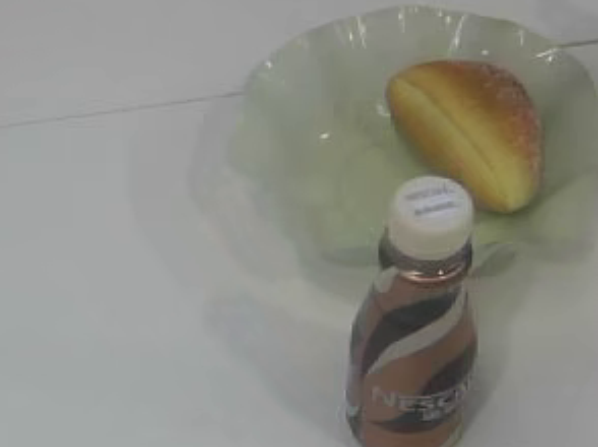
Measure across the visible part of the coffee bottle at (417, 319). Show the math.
Actual span ≈ 4.9 cm
Endpoints: (356, 315), (472, 324)
Apparent span = √((472 − 356)² + (324 − 315)²) = 116 px
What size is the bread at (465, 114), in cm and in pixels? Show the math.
Actual span ≈ 10.3 cm
Endpoints: (417, 66), (537, 186)
Apparent span = √((537 − 417)² + (186 − 66)²) = 170 px
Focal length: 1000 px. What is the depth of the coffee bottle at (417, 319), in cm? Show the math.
Distance from the camera = focal length × actual span ÷ apparent span = 1000 × 4.9 ÷ 116 = 42.2 cm
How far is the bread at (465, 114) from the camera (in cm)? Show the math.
Distance from the camera = focal length × actual span ÷ apparent span = 1000 × 10.3 ÷ 170 = 60.6 cm
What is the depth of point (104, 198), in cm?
62.8
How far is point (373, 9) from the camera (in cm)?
72.1
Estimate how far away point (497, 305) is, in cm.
55.0
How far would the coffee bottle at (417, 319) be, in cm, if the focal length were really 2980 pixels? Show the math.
Distance from the camera = focal length × actual span ÷ apparent span = 2980 × 4.9 ÷ 116 = 125.9 cm
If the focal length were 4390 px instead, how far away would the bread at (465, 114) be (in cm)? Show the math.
Distance from the camera = focal length × actual span ÷ apparent span = 4390 × 10.3 ÷ 170 = 266.0 cm
